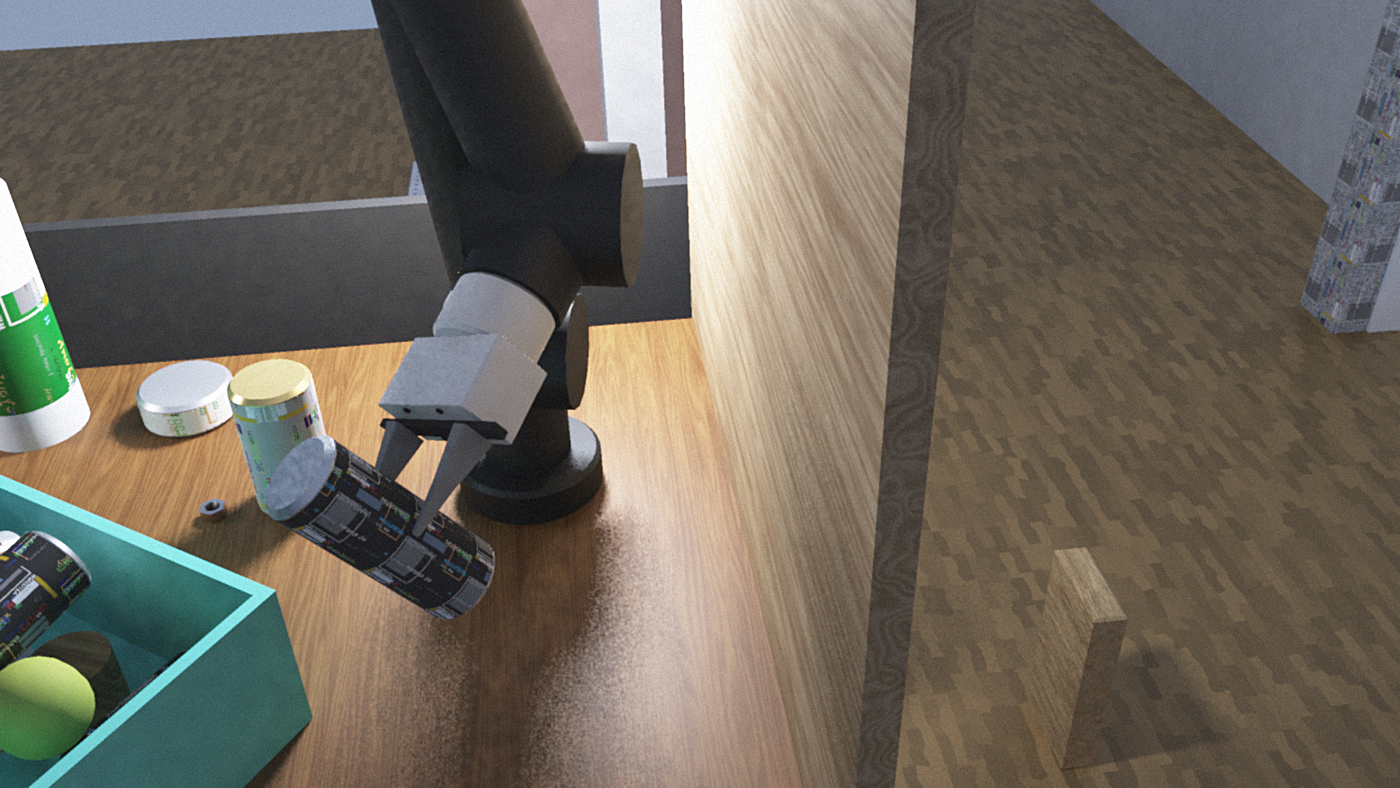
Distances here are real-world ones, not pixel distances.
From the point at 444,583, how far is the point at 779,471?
0.22 metres

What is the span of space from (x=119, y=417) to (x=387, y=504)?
61.0 cm

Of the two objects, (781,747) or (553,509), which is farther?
(553,509)

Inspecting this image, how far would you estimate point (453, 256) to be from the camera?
0.88 meters

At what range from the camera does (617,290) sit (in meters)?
1.37

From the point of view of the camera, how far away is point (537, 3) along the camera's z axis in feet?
9.18

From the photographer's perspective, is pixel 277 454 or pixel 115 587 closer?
pixel 115 587

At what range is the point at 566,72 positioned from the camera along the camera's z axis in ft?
9.50

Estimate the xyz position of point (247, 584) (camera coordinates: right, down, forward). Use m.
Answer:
(-0.291, 0.123, 0.792)

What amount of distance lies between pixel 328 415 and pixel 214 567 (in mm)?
364

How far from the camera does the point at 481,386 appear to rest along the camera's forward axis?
70.3 centimetres

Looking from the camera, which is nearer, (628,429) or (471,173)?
(471,173)

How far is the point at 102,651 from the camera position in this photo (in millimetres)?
844

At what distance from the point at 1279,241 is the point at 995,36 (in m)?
1.81

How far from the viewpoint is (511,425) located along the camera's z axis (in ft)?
2.36

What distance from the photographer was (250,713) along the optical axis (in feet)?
2.61

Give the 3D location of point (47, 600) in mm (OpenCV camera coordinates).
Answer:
(-410, 130, 775)
